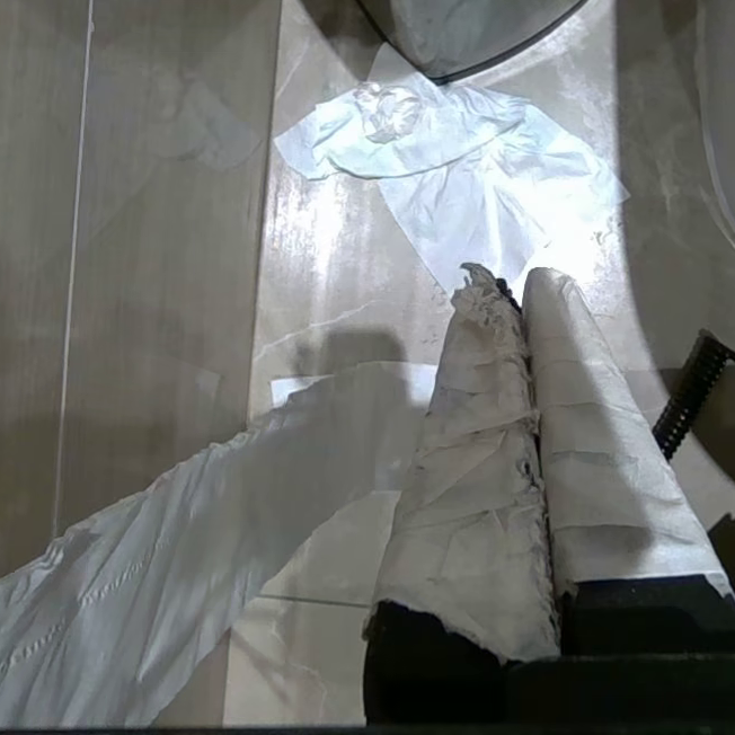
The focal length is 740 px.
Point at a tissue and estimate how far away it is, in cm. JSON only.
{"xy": [459, 167], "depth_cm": 54.7}
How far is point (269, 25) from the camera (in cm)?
52.4
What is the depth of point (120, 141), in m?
0.325
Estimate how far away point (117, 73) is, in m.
0.315
